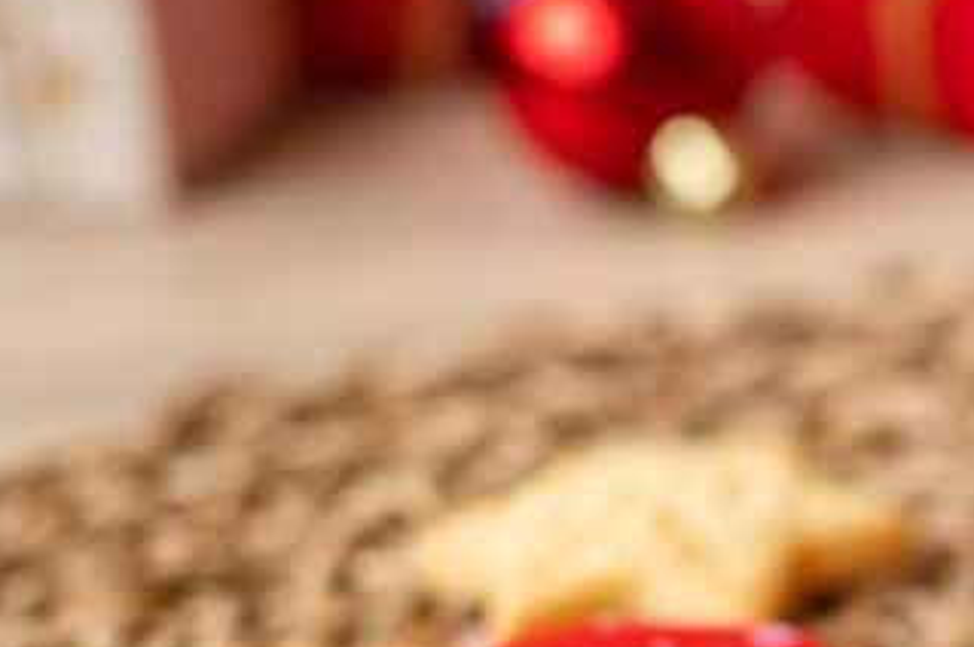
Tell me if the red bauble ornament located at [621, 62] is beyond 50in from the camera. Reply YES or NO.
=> NO
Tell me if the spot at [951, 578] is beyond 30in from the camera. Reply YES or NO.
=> NO
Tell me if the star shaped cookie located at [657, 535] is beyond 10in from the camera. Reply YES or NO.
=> YES
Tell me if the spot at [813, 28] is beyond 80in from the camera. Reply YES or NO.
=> NO
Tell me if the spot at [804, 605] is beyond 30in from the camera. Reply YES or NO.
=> NO
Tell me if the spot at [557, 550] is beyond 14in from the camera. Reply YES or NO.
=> YES
